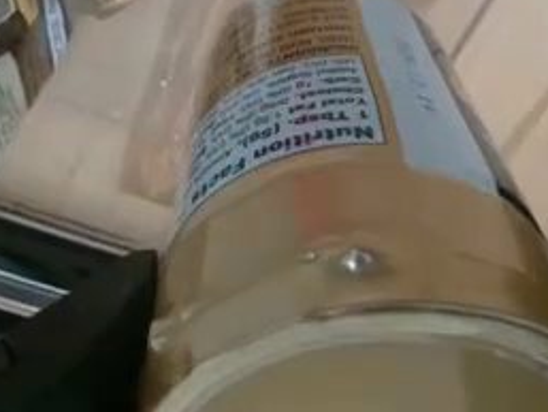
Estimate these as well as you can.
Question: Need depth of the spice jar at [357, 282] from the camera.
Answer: 0.068 m.

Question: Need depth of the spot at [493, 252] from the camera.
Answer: 0.074 m.

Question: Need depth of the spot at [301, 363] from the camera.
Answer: 0.071 m.

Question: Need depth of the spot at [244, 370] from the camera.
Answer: 0.069 m.

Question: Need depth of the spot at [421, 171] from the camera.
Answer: 0.082 m.

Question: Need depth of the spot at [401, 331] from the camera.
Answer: 0.067 m.

